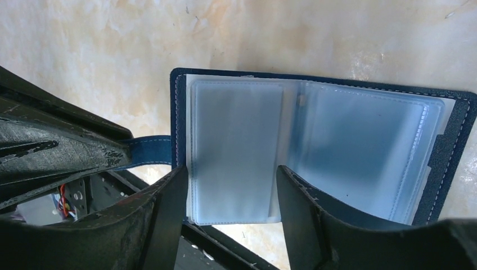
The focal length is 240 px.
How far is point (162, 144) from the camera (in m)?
0.147
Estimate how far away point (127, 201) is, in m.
0.089
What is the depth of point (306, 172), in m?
0.154
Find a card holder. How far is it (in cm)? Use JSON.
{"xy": [351, 134], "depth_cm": 13.5}
